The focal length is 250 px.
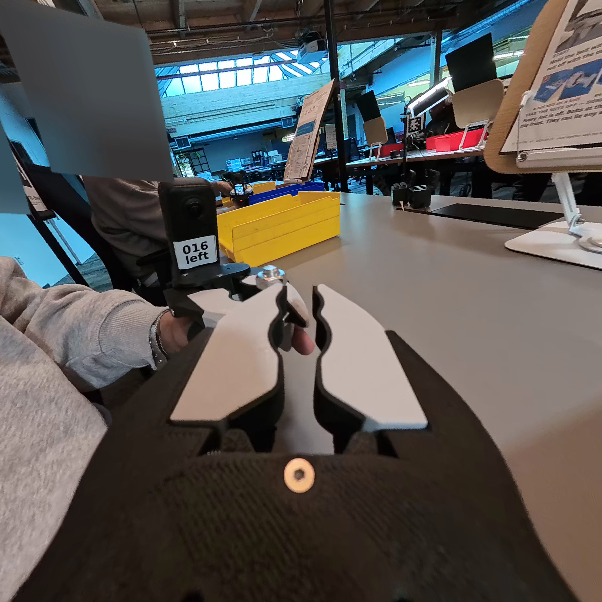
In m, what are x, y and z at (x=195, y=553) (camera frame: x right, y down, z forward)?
(-0.017, 0.041, 0.041)

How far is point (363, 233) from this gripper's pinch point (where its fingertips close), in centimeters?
55.7

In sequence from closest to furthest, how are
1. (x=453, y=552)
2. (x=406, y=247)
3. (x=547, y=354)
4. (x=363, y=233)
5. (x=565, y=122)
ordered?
(x=453, y=552) → (x=547, y=354) → (x=565, y=122) → (x=406, y=247) → (x=363, y=233)

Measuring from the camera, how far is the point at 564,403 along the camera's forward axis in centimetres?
19.5

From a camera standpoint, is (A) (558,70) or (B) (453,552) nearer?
(B) (453,552)

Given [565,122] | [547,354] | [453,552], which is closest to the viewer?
[453,552]

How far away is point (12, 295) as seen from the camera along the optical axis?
29.2 centimetres

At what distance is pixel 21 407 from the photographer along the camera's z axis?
212 millimetres

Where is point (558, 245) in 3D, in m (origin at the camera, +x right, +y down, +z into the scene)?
(0.401, -0.086, 0.394)

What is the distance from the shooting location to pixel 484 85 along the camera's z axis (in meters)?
1.542

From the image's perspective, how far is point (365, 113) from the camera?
2537mm

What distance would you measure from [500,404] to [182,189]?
31.4cm

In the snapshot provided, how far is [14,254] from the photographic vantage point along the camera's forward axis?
3137 mm

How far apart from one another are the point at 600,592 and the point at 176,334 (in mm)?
315

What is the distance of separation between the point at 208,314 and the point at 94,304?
0.236 m

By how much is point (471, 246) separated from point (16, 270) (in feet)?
2.224

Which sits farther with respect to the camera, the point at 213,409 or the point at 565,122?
the point at 565,122

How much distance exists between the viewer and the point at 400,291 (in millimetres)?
377

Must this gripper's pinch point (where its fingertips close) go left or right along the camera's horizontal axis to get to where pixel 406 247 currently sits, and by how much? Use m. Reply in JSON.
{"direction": "right", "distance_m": 0.215}

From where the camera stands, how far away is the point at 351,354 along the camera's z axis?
0.278 ft

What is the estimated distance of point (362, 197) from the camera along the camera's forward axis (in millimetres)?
1061

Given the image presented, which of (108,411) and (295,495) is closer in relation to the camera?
(295,495)

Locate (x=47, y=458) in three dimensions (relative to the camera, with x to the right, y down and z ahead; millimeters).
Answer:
(-203, 126, 202)

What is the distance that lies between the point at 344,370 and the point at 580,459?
0.204 meters

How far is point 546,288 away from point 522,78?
30.3 cm

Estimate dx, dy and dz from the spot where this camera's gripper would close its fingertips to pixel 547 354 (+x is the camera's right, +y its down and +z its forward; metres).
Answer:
(0.229, 0.057, 0.089)

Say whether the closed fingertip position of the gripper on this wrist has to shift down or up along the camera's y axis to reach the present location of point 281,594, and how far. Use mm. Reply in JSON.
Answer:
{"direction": "down", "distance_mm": 50}
